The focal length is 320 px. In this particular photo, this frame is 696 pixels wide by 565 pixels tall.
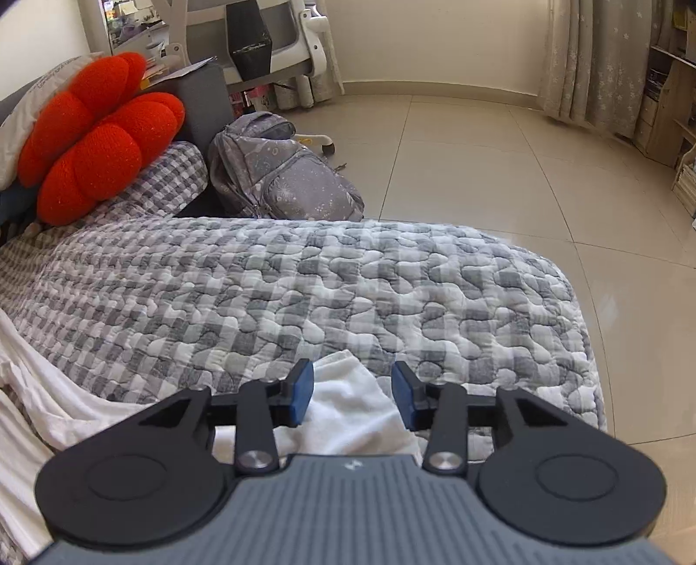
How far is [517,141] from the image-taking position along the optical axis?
1.240 m

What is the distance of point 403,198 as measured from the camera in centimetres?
99.9

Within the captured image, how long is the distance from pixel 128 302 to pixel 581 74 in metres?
2.043

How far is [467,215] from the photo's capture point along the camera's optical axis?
913mm

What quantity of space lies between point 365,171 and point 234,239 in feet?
3.121

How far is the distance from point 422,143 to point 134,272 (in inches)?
49.84

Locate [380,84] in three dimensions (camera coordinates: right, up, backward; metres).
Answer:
(0.187, 1.265, -1.717)

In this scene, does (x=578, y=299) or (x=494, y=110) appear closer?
(x=578, y=299)

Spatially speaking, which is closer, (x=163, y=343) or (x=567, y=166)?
(x=163, y=343)

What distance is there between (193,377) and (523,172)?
1.258 m

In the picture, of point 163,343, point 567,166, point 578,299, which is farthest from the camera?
point 567,166

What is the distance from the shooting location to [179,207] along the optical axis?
0.549 metres

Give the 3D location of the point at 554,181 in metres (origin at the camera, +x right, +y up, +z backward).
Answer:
(0.778, 0.409, -1.006)

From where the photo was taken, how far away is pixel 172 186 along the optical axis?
21.54 inches

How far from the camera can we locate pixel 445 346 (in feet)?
0.631

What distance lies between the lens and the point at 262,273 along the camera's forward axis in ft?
0.822

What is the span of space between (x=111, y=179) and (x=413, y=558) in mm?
578

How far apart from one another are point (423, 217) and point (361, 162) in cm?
42.0

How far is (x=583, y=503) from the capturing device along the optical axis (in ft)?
0.114

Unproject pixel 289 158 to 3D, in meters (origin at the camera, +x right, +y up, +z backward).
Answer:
(-0.149, 0.313, -0.730)

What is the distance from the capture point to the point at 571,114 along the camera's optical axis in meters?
1.316

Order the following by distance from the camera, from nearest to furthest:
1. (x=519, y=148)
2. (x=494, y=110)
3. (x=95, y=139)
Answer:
(x=95, y=139)
(x=519, y=148)
(x=494, y=110)

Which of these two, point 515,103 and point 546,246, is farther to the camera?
point 515,103
